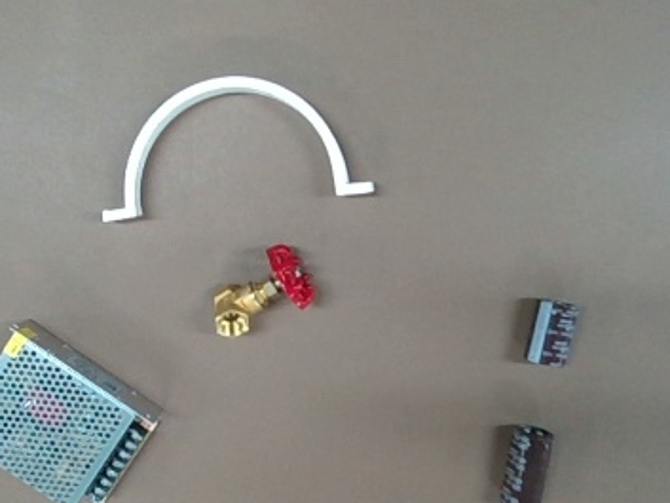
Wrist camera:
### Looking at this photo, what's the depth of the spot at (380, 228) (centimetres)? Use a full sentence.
The spot at (380, 228) sits 56.7 centimetres from the camera.

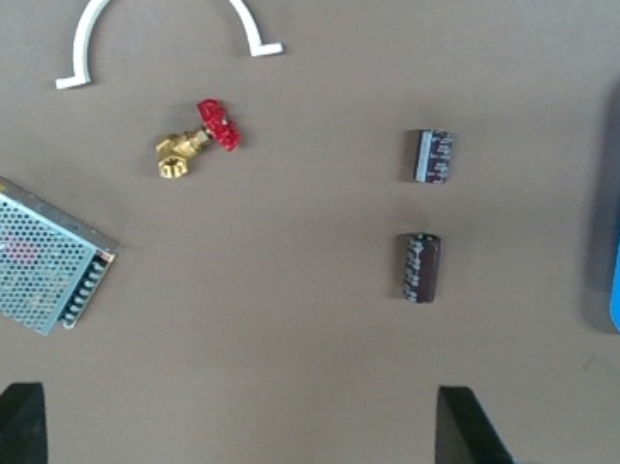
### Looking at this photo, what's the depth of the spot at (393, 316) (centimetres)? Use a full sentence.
The spot at (393, 316) sits 67.2 centimetres from the camera.

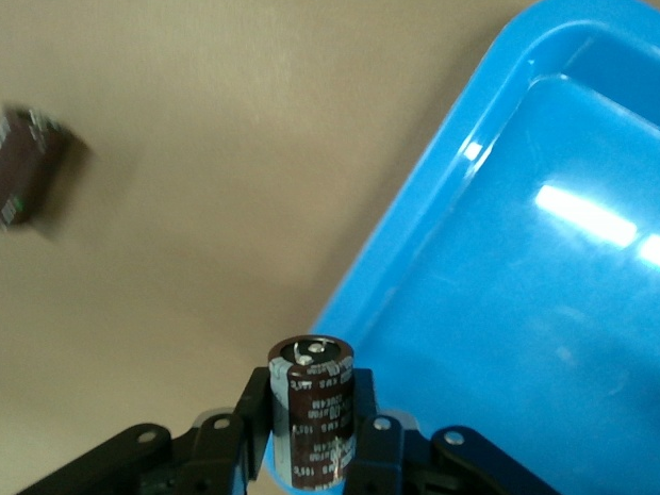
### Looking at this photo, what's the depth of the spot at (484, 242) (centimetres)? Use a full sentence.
The spot at (484, 242) sits 20.1 centimetres from the camera.

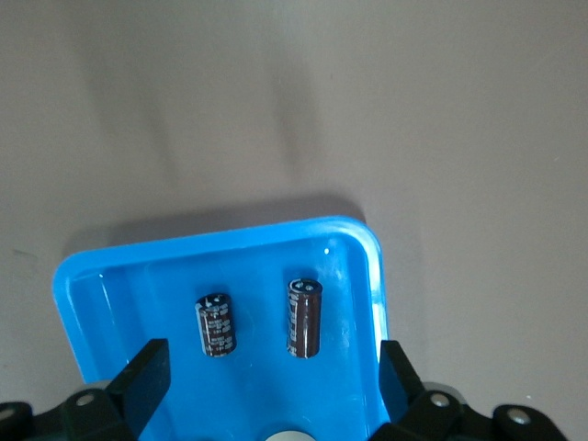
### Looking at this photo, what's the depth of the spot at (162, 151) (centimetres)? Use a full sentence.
The spot at (162, 151) sits 28.3 centimetres from the camera.

